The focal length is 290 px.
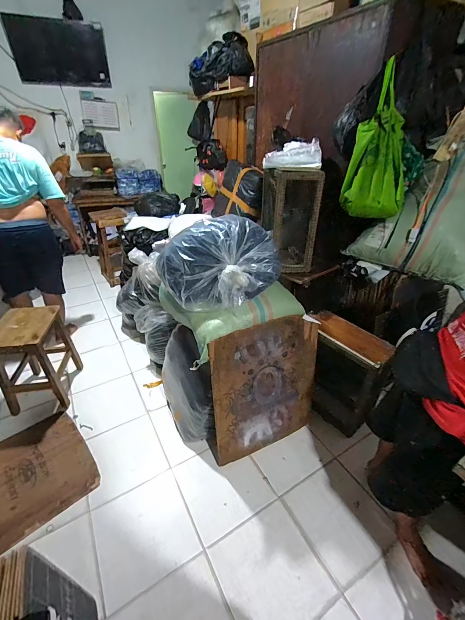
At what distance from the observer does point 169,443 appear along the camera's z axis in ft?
5.461

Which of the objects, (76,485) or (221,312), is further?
(76,485)

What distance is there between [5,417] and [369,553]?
2125mm

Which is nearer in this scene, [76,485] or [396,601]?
[396,601]

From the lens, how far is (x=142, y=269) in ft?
6.401

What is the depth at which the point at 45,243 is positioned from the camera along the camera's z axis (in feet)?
6.909

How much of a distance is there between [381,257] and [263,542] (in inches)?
63.89

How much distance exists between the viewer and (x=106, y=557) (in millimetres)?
1226

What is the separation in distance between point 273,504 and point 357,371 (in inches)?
30.73

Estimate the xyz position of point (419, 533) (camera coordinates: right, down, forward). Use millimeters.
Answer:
(823, 982, 1264)

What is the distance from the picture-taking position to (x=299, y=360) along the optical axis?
1.522 metres

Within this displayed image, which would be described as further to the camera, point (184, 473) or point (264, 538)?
point (184, 473)

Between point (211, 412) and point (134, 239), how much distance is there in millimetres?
1714

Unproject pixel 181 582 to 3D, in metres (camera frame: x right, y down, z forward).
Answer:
(-0.211, 1.118, 1.180)

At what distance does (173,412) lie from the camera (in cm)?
171.9

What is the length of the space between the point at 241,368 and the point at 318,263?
108.4 cm

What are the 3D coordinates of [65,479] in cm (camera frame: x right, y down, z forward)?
(-86.0, 87.3, 147.8)

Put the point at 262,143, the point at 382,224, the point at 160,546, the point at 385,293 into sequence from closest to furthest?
the point at 160,546 → the point at 382,224 → the point at 385,293 → the point at 262,143

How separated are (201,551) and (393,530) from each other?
86.4 cm

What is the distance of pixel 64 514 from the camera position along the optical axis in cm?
133.2

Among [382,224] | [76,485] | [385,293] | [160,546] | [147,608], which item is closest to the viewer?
[147,608]

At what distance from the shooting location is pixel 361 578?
1180 millimetres

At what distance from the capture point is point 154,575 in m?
1.196
